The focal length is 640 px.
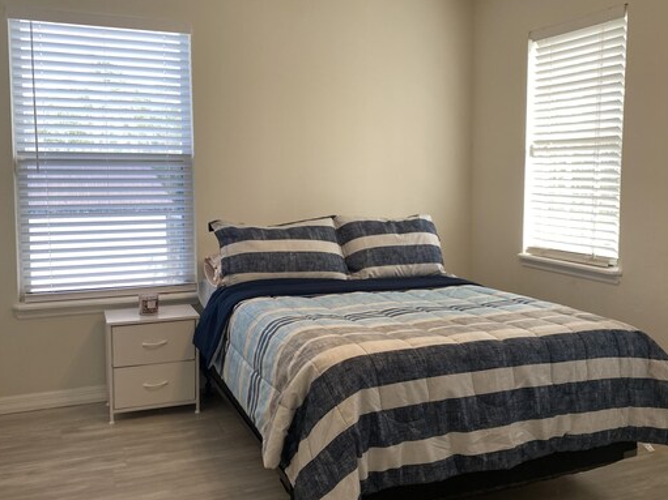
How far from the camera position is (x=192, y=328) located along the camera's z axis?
11.2ft

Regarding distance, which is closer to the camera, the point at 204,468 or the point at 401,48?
the point at 204,468

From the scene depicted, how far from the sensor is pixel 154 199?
3.69 m

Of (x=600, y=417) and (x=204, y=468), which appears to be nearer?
(x=600, y=417)

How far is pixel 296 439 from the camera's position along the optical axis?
2.09 m

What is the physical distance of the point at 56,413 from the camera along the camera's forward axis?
3.46 metres

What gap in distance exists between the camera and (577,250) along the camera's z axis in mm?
3687

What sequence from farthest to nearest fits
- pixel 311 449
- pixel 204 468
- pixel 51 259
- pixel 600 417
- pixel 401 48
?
pixel 401 48, pixel 51 259, pixel 204 468, pixel 600 417, pixel 311 449

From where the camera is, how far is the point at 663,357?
2.49 m

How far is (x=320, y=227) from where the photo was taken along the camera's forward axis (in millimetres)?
3647

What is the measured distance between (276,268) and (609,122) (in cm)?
195

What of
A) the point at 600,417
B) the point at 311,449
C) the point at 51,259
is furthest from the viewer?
the point at 51,259

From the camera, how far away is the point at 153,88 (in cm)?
363

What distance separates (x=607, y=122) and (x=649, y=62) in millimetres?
380

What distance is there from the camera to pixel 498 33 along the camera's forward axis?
4179 mm

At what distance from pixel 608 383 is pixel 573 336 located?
8.5 inches

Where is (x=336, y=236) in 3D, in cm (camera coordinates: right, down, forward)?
(1, -8, 373)

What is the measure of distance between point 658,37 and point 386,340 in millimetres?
2111

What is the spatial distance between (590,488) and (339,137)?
2.45 m

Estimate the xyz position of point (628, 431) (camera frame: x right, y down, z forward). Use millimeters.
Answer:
(1117, 690, 2463)

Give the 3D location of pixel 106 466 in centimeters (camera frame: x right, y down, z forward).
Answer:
(-101, 97, 284)

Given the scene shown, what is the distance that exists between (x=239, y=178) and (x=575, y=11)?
7.08 feet
